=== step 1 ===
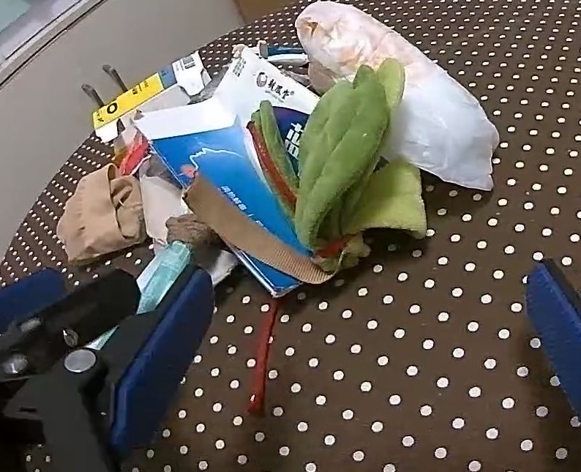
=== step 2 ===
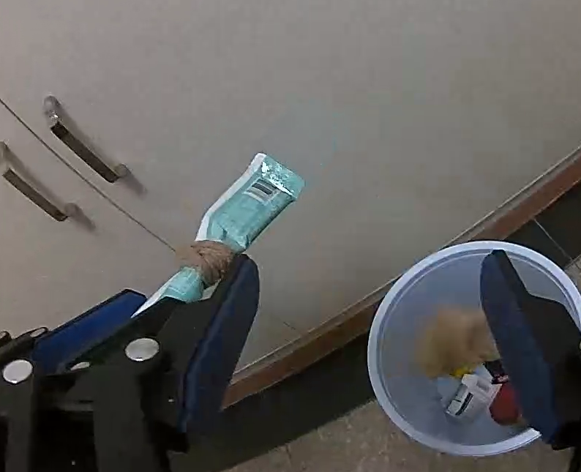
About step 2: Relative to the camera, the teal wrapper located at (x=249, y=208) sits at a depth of 8 in.
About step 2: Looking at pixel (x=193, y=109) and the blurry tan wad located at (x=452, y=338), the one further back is the blurry tan wad located at (x=452, y=338).
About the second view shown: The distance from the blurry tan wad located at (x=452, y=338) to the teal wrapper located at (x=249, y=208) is 20 in.
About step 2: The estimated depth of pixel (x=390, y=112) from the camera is 18 in.
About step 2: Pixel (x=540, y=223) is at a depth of 28 in.
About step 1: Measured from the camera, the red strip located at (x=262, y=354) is 7 in away.
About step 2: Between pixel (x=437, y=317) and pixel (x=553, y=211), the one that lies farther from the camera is pixel (x=553, y=211).
